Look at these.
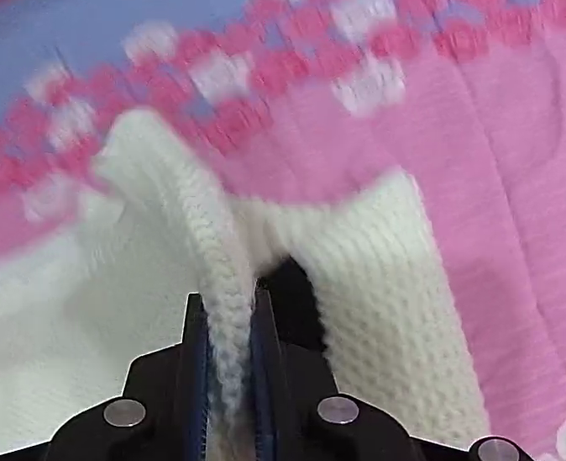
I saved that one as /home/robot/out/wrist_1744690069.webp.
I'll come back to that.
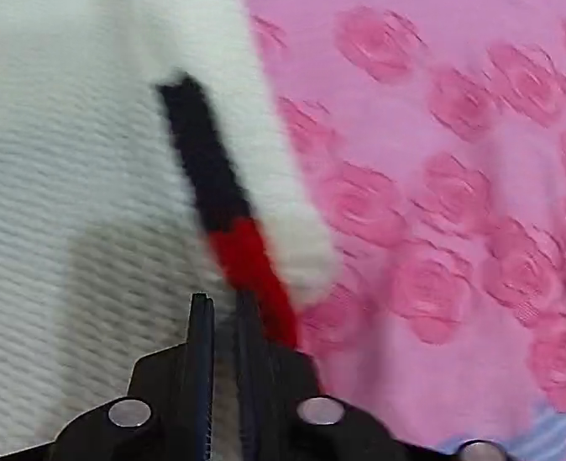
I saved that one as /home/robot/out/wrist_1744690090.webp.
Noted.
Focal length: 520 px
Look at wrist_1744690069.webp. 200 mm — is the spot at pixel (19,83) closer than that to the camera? Nope
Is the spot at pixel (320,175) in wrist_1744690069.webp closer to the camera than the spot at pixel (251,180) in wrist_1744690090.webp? Nope
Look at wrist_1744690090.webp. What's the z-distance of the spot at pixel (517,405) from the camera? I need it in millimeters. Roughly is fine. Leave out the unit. 145
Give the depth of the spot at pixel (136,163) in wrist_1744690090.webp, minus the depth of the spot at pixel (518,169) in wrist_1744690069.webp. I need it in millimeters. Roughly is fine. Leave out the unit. -62
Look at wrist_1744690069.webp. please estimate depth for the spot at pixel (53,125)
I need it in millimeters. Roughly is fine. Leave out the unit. 315
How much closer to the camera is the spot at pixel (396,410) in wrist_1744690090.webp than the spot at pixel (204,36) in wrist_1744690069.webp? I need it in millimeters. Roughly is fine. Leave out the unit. 161
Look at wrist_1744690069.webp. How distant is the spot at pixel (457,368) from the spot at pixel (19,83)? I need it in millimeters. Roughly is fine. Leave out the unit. 360
